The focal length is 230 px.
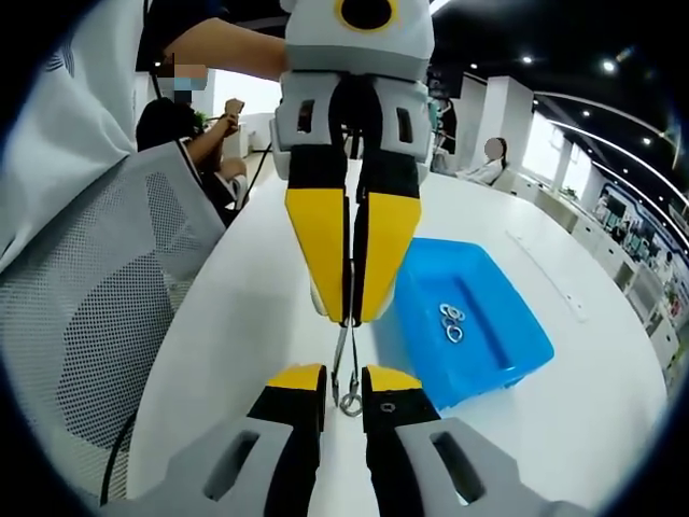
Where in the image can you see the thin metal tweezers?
[345, 361]

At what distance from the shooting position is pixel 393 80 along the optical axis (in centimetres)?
9.3

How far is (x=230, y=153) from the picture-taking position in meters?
3.335

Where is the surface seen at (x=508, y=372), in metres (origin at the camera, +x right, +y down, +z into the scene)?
(0.110, 0.075, 0.114)

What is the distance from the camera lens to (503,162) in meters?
1.739

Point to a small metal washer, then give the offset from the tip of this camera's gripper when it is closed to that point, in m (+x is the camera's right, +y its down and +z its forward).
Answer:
(352, 405), offset (-0.001, 0.041, 0.017)

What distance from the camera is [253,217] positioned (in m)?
0.349

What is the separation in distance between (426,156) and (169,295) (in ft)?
0.958

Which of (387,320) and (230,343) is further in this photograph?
(387,320)

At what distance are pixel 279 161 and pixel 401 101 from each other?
0.227 feet

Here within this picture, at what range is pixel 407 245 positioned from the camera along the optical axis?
8.0cm

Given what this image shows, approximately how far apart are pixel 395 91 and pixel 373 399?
0.475 ft

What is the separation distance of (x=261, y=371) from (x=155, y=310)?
157mm

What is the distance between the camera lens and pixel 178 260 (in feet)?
0.781

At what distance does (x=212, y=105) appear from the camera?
3.127 m

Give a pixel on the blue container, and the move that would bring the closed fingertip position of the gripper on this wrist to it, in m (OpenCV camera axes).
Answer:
(506, 345), offset (0.155, 0.021, 0.052)

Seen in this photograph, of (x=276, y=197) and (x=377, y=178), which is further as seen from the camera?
(x=276, y=197)

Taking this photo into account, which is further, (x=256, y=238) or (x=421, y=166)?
(x=256, y=238)

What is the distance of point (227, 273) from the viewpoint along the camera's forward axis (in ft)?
0.773

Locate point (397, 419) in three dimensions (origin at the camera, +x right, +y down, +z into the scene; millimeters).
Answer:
(17, 52, 62)
